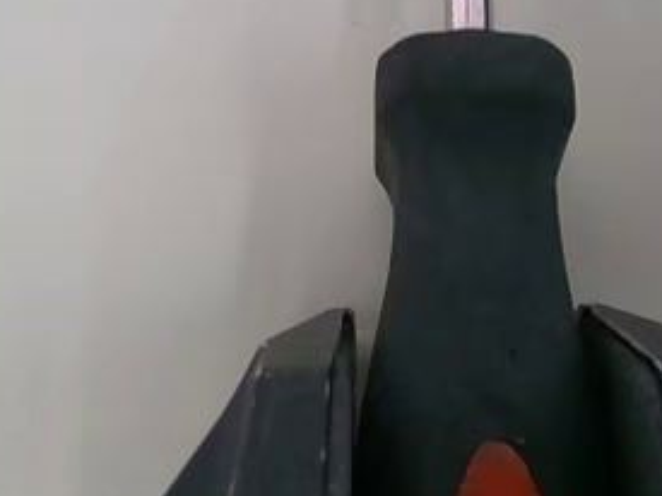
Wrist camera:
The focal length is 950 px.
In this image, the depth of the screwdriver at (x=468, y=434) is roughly 80 millimeters.
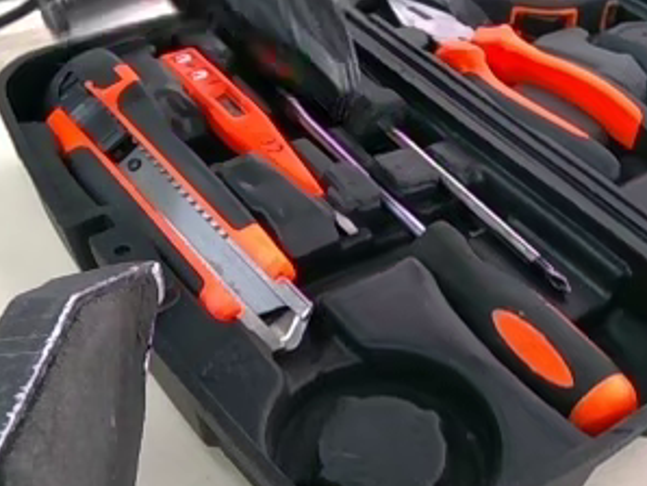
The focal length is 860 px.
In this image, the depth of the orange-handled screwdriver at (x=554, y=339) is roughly 235 millimeters.
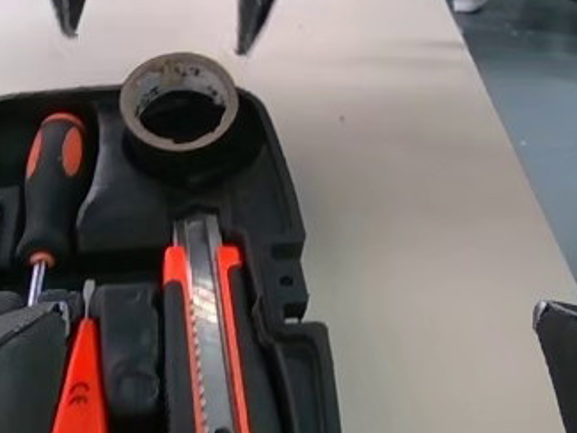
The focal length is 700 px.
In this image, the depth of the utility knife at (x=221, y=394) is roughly 211 millimeters.
